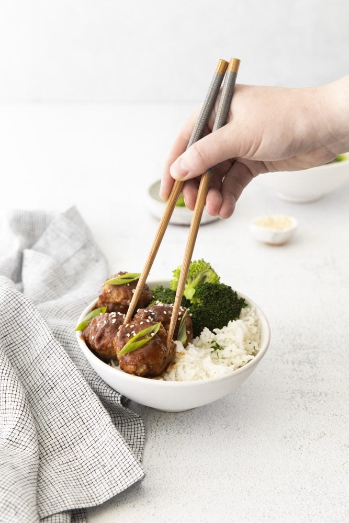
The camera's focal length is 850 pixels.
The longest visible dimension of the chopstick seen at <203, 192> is 225 mm.
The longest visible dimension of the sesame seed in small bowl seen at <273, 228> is 50 mm.
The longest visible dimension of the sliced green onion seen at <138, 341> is 37 mm.
